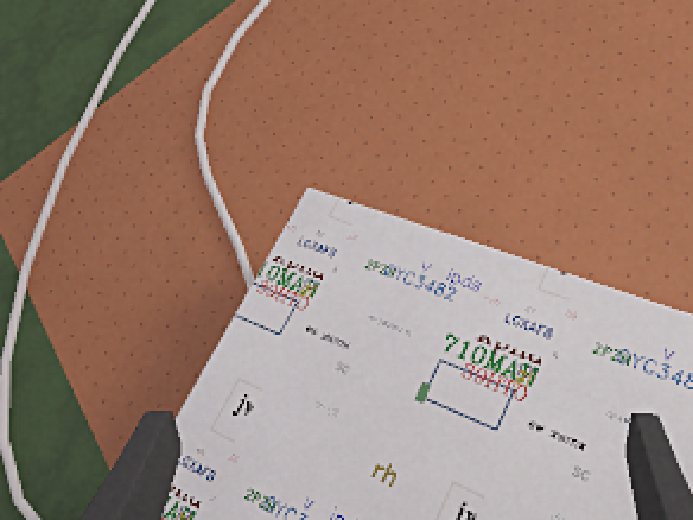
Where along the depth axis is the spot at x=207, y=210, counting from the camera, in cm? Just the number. 31.0
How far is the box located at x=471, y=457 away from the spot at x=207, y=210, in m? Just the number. 0.158
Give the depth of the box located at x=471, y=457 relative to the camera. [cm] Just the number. 19.4
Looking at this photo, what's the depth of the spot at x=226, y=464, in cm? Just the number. 21.8
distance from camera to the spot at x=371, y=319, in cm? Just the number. 21.9
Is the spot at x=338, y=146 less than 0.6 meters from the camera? yep
